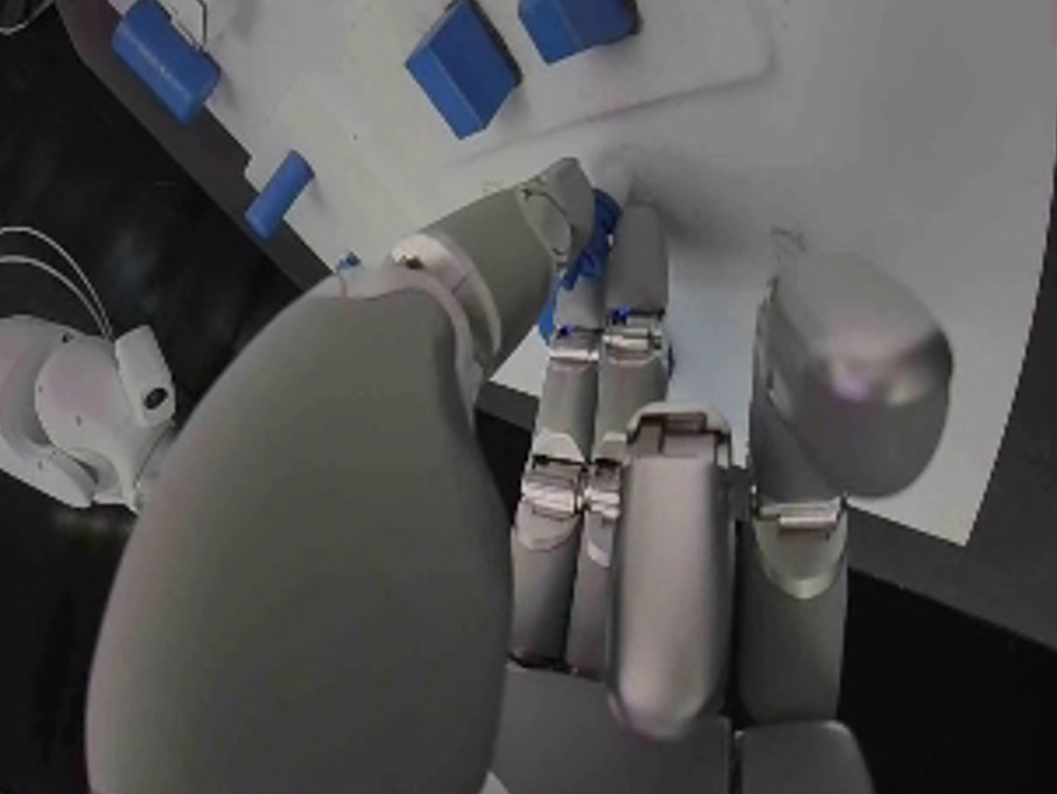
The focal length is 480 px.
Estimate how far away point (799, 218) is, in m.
0.093
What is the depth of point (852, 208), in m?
0.082
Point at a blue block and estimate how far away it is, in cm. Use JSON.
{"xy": [467, 71], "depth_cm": 9.8}
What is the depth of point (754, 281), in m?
0.118
